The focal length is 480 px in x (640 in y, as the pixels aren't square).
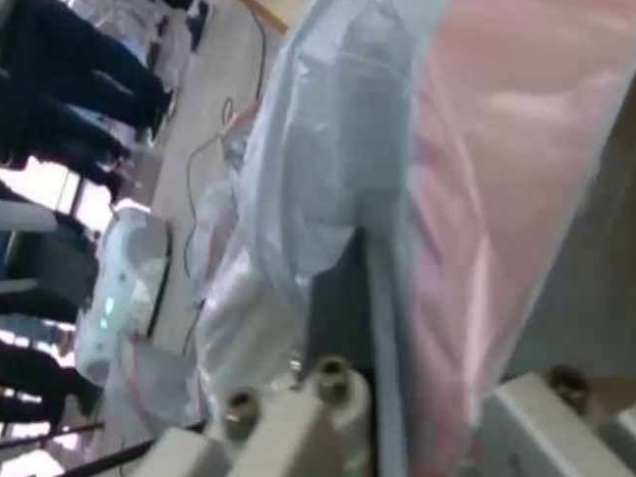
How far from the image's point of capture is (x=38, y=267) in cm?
201.5

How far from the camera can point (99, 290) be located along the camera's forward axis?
6.328 feet

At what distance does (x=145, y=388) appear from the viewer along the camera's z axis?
1.24m

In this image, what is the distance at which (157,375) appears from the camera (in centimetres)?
126.1
